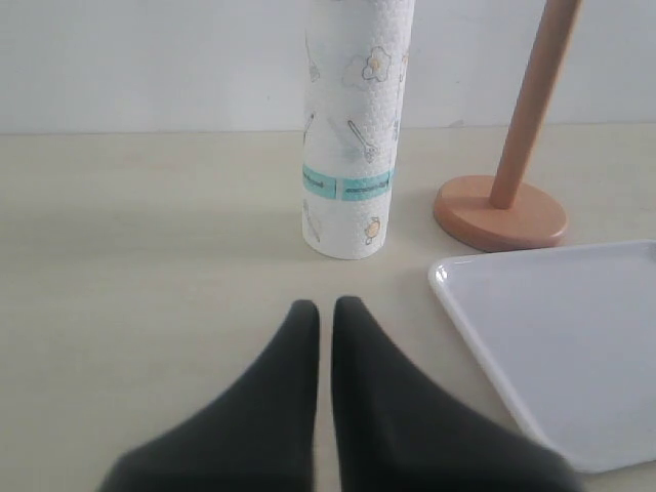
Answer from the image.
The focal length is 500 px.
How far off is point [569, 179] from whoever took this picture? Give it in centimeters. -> 60.4
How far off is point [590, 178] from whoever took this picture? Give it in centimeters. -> 61.0
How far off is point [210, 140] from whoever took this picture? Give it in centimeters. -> 64.2
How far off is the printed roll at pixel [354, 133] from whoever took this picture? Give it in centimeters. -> 38.4
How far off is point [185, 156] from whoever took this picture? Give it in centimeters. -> 60.1
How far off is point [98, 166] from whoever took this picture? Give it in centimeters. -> 56.5
